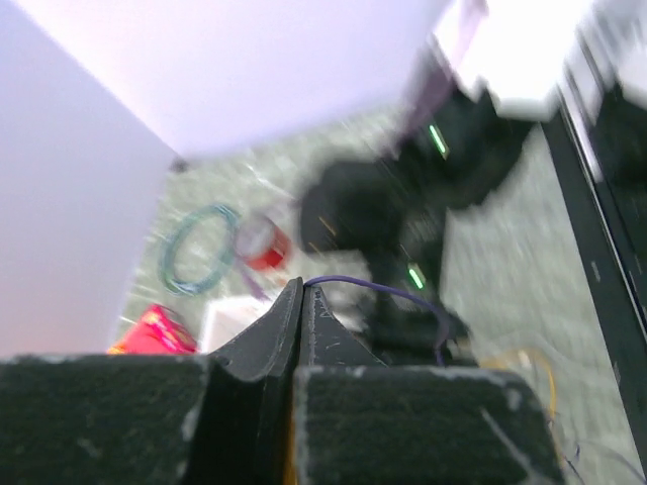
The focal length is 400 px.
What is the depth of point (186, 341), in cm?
57.8
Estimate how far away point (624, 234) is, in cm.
41.5
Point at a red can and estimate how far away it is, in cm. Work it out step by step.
Location: (261, 245)
Edge pixels: (241, 226), (283, 265)
Apparent size = sqrt((283 - 241)**2 + (265 - 226)**2) = 57 px
Actual size ~ 7.6 cm
Distance = focal length * actual size / apparent size = 400 * 7.6 / 57 = 53.3 cm
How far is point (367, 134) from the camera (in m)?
0.657
